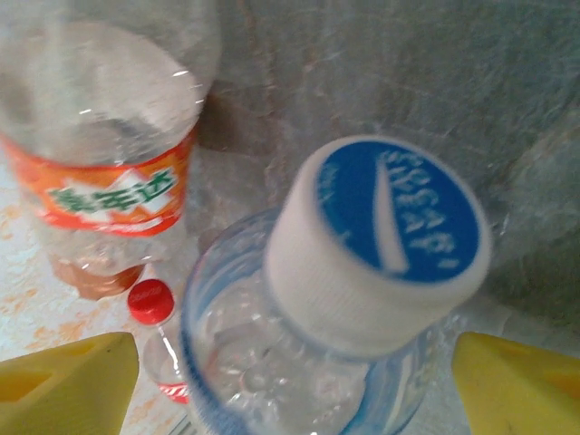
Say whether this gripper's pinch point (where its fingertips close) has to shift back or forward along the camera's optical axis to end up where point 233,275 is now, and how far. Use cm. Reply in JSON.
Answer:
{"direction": "back", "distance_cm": 2.0}

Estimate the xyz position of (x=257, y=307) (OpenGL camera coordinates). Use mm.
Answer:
(-7, -17, -66)

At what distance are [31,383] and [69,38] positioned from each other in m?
0.07

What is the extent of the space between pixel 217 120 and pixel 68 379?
0.285 feet

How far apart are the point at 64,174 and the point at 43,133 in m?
0.01

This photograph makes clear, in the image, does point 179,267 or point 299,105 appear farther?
point 179,267

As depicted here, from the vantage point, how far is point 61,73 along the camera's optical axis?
0.236ft

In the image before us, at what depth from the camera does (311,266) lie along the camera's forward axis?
47mm

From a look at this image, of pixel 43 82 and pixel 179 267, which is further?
pixel 179 267

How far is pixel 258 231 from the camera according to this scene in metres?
0.08

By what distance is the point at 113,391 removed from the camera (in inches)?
3.23

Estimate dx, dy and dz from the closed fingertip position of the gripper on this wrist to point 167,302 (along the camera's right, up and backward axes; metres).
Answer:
(-0.089, -0.026, -0.153)

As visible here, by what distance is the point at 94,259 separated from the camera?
0.14m

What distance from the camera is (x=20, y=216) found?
0.722ft

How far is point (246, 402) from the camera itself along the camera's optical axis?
67 millimetres

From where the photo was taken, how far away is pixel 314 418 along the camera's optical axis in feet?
0.22

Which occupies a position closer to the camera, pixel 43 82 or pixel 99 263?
pixel 43 82

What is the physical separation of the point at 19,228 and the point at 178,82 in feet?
0.67

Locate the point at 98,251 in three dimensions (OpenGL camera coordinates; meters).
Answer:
(-0.074, -0.014, -0.134)

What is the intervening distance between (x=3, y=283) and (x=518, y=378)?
29.2 cm

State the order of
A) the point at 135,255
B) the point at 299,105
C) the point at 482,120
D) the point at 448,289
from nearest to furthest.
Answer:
the point at 448,289 → the point at 482,120 → the point at 299,105 → the point at 135,255

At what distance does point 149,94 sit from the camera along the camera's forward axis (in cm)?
8.4

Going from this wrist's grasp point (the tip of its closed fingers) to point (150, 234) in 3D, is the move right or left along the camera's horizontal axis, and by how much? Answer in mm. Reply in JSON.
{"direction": "left", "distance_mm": 50}

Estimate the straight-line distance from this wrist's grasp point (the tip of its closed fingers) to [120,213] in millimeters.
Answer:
65

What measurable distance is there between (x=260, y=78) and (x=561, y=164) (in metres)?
0.07

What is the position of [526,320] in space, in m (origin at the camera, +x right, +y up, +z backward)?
(0.058, -0.027, -0.088)

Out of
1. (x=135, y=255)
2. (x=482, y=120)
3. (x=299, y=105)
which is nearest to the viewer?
(x=482, y=120)
